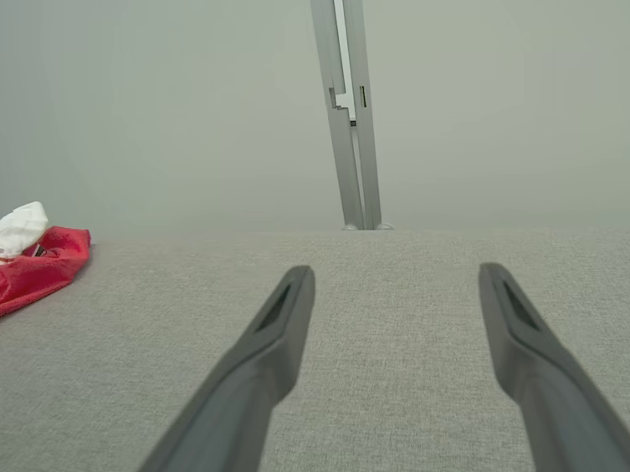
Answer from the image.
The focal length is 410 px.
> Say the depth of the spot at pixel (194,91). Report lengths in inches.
It's 31.8 in away.
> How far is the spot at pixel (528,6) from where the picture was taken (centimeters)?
Somewhere near 58.4 cm.
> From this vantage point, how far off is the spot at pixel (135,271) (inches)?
19.0 in from the camera.
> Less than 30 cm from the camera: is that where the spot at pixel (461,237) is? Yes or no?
no
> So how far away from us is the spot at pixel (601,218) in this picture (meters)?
Looks like 0.676 m.
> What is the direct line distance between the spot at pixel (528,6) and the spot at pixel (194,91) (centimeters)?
59.1 cm
